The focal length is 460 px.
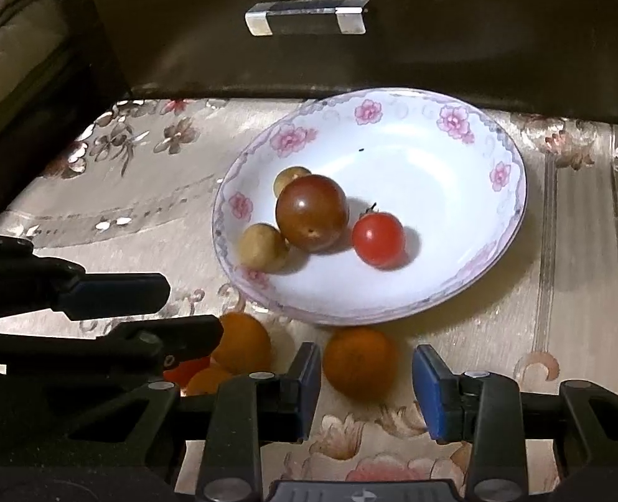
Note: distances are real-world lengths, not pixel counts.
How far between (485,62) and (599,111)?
0.09 metres

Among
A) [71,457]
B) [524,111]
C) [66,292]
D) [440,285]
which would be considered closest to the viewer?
[71,457]

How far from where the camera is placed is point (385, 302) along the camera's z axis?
0.23m

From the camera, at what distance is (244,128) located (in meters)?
0.36

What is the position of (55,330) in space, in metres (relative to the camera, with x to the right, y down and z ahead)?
(-0.181, 0.056, 0.289)

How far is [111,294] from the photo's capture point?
177 millimetres

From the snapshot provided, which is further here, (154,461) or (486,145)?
(486,145)

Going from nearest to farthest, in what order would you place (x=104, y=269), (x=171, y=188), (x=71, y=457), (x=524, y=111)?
(x=71, y=457)
(x=524, y=111)
(x=104, y=269)
(x=171, y=188)

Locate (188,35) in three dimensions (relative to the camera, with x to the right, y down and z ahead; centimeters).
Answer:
(-10.8, -18.2, 35.6)

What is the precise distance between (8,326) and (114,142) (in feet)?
0.66

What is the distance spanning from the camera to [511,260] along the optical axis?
0.777ft

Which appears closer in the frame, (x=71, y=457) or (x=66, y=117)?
(x=71, y=457)

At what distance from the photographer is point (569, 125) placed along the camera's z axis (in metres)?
0.27

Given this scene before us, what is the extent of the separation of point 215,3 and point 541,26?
0.24 metres

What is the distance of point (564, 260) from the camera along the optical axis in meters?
0.23

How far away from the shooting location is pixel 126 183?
367 millimetres

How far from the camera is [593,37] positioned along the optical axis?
225 mm

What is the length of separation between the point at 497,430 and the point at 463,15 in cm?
26.9

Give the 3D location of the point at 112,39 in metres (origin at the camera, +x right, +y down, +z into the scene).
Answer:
(-0.198, -0.203, 0.389)

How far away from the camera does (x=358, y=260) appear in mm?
258

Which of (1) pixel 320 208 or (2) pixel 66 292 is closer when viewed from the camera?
(2) pixel 66 292

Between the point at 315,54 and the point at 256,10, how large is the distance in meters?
0.06

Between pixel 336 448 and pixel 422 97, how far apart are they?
0.741 feet
